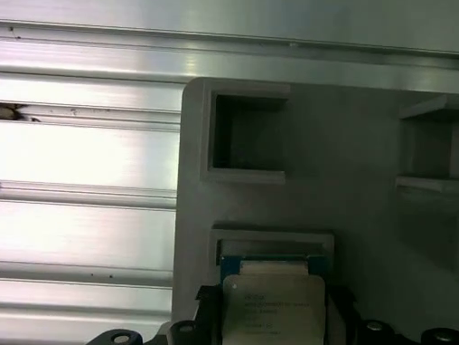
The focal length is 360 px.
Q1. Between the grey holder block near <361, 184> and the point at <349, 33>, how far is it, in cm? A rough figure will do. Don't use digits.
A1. Eight centimetres.

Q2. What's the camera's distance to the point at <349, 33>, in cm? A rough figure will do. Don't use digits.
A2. Seventeen centimetres.

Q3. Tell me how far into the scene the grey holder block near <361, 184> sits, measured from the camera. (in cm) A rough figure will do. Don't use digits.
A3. Seventeen centimetres.

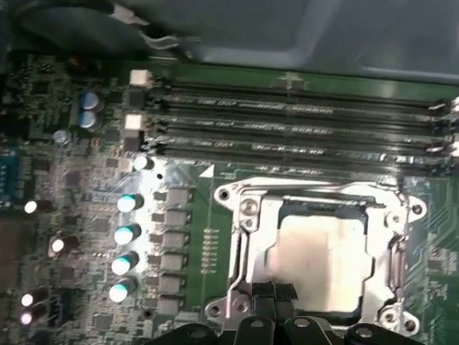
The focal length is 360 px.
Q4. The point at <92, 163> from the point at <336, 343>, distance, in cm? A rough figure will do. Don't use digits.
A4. Fourteen centimetres.

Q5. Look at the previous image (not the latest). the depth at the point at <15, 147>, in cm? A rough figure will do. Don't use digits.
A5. Eighteen centimetres.

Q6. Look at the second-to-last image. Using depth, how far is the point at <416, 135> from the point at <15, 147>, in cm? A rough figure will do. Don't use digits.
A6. Twenty centimetres.

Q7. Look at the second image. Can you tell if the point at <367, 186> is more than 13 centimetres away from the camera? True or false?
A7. True.

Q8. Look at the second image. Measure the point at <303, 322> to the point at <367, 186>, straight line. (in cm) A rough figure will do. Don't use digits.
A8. Eight centimetres.

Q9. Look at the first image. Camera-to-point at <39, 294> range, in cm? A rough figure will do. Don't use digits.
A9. Nineteen centimetres.

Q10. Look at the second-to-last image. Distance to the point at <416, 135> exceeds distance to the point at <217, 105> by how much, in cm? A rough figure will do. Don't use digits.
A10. Three centimetres.

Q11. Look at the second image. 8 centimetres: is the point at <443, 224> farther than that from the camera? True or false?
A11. True.

